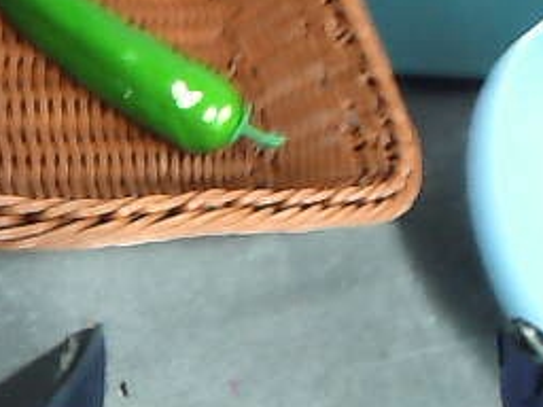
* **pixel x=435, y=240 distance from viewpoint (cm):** 43.6
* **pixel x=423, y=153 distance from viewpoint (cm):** 45.9
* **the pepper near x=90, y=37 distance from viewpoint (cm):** 34.4
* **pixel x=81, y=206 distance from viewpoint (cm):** 27.7
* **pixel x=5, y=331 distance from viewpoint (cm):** 31.8
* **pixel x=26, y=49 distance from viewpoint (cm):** 35.9
